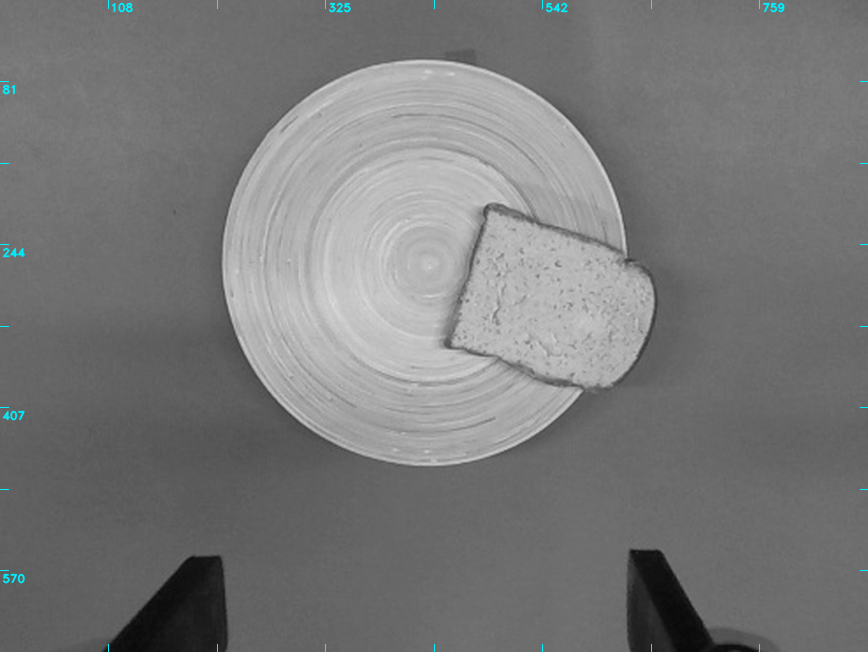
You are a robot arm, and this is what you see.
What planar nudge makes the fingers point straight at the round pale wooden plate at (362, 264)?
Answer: Move 7.7 centimetres left and 6.4 centimetres up.
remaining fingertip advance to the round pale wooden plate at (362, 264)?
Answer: About 37.9 centimetres.
